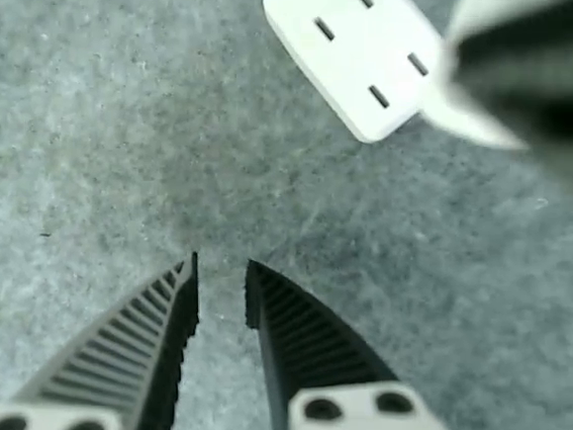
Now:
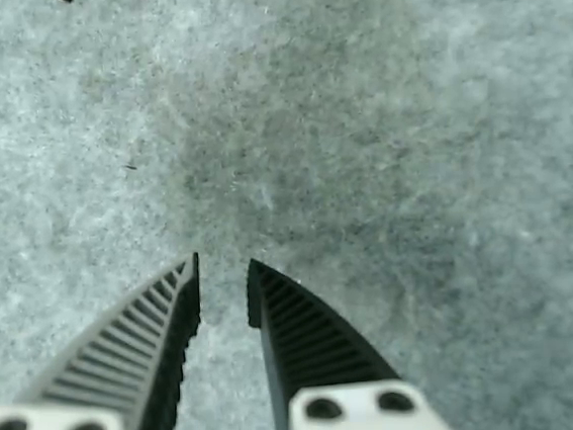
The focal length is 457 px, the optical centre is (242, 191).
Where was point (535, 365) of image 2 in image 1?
[458, 359]
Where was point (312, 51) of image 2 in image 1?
[193, 95]
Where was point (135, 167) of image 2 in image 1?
[50, 233]
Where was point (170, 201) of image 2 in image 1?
[89, 261]
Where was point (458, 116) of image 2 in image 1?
[337, 134]
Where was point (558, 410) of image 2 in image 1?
[491, 400]
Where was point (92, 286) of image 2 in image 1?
[30, 355]
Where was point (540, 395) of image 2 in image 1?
[469, 387]
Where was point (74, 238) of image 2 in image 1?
[6, 311]
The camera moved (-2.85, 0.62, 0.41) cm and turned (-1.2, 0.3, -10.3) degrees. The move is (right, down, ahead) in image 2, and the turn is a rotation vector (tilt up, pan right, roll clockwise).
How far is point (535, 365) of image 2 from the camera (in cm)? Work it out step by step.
Same point in image 1: (458, 359)
Lens distortion: small
Corrected for the turn = (458, 359) rotated by (1.2, -0.3, 10.3) degrees = (421, 383)
Parallax in x = 421 - 535 = -114 px
Pixels from centre = 421 - 242 = 179 px
Depth = (focal length * move right - pixels from centre * move ahead) / parallax = (457 * (-2.85) - 179 * 0.41) / (-114) = (-1302.45 - 73.39) / (-114) = -1375.84 / (-114) = 12.1 cm
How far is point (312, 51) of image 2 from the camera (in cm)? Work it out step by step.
Same point in image 1: (193, 95)
Lens distortion: small
Corrected for the turn = (193, 95) rotated by (1.2, -0.3, 10.3) degrees = (209, 77)
Parallax in x = 209 - 312 = -103 px
Pixels from centre = 209 - 242 = -33 px
Depth = (focal length * move right - pixels from centre * move ahead) / parallax = (457 * (-2.85) - (-33) * 0.41) / (-103) = (-1302.45 - (-13.53)) / (-103) = -1288.92 / (-103) = 12.5 cm
